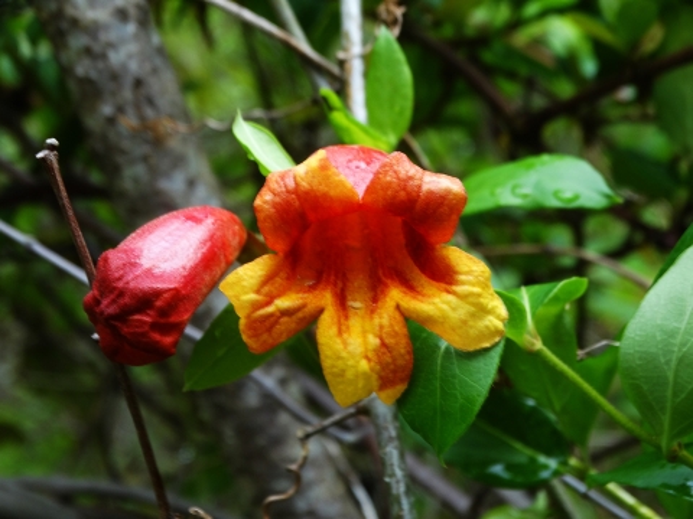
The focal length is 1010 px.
[INFO] the flower petal near (x=454, y=296) long side: 1.8 centimetres
[INFO] distance the green stem near (x=595, y=395) to the flower petal near (x=454, y=296): 2.6 centimetres
[INFO] the glossy green leaf near (x=563, y=345) width across: 1.6 centimetres
[INFO] the red flower bud near (x=160, y=281) width, estimated: 1.3 centimetres
[INFO] estimated depth of the glossy green leaf near (x=563, y=345): 14.5 centimetres
